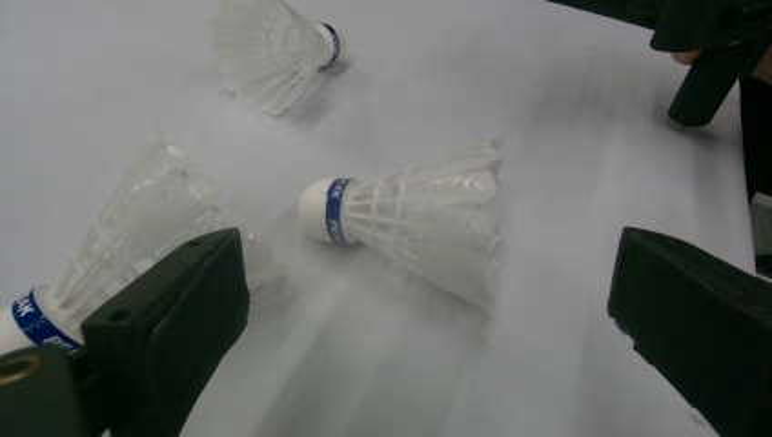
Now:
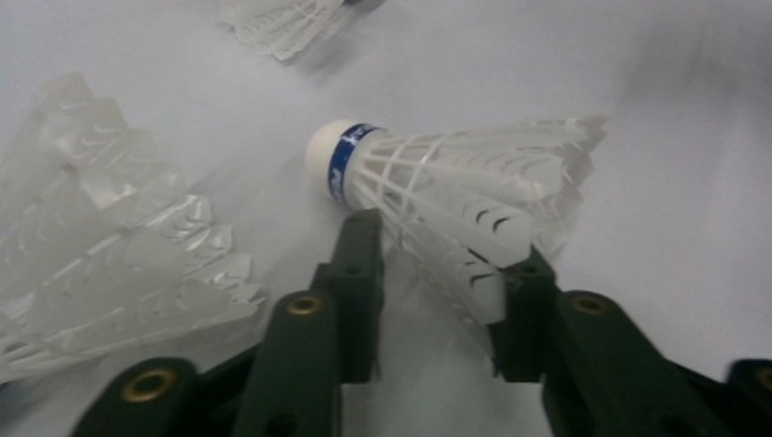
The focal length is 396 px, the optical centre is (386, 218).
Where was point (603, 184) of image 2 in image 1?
[521, 186]
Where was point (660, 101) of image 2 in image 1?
[560, 125]
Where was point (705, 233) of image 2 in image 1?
[594, 213]
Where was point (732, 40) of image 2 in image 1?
[610, 79]
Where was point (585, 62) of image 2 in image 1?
[504, 101]
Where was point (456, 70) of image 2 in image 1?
[408, 113]
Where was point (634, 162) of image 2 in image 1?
[542, 169]
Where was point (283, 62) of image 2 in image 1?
[276, 116]
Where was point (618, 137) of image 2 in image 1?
[530, 152]
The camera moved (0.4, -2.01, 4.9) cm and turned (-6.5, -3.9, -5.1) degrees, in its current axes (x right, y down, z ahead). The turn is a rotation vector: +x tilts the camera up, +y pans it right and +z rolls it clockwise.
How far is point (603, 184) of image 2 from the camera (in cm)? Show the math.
Match in image 1: (521, 186)
Lens distortion: small
Without the rotation = (521, 186) rotated by (6.5, 3.9, 5.1) degrees = (559, 153)
Shift in x = 559 - 603 = -44 px
Pixels from centre = 559 - 386 = 173 px
Depth = (focal length · move right - pixels from centre · move ahead) / shift = (396 · 0.4 - 173 · 4.9) / (-44) = (158.4 - 847.7) / (-44) = -689.3 / (-44) = 15.7 cm
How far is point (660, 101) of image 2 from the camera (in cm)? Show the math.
Match in image 1: (560, 125)
Lens distortion: small
Without the rotation = (560, 125) rotated by (6.5, 3.9, 5.1) degrees = (610, 90)
Shift in x = 610 - 660 = -50 px
Pixels from centre = 610 - 386 = 224 px
Depth = (focal length · move right - pixels from centre · move ahead) / shift = (396 · 0.4 - 224 · 4.9) / (-50) = (158.4 - 1097.6) / (-50) = -939.2 / (-50) = 18.8 cm
